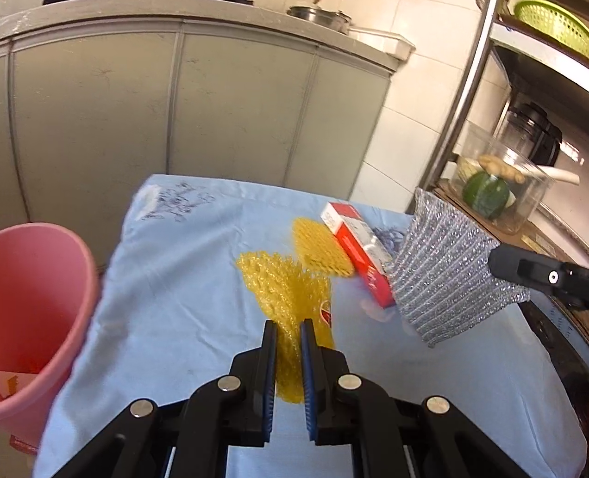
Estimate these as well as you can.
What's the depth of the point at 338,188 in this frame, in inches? 45.2
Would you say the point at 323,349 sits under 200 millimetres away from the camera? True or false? True.
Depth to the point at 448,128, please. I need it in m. 0.464
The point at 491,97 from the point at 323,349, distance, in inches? 37.4
